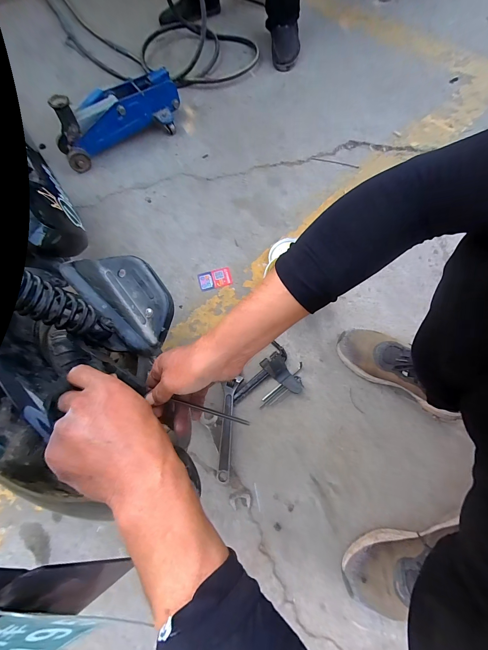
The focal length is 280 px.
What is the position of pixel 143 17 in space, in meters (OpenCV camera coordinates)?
(-0.367, -1.126, 1.013)

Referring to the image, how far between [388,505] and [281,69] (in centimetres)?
133.2

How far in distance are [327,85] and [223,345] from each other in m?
1.14

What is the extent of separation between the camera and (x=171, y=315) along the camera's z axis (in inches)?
16.92

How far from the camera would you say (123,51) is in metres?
1.02

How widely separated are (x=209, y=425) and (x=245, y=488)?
13.9 cm

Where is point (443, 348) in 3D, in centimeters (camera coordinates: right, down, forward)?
(26.3, 3.1, 36.5)

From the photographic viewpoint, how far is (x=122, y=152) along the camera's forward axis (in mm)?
890

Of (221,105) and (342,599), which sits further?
(221,105)

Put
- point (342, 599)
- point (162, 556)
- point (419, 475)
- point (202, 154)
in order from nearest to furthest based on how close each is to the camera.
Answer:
1. point (162, 556)
2. point (342, 599)
3. point (419, 475)
4. point (202, 154)

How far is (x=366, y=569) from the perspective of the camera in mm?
458

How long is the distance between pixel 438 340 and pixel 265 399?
35.3cm

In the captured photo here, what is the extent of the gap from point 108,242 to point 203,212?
27.3 centimetres

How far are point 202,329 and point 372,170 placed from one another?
0.70 meters

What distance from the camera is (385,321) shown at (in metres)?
0.66

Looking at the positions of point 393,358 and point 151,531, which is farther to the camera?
point 393,358

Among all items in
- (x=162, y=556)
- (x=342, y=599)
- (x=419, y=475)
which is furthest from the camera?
(x=419, y=475)

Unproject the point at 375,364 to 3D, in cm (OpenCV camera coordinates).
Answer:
(27.0, 8.0, 56.6)

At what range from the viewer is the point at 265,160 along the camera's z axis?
33.50 inches

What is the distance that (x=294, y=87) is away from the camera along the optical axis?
93.9cm

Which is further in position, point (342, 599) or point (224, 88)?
point (224, 88)

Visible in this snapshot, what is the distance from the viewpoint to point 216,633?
0.16m

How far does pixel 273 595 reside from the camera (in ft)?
1.58
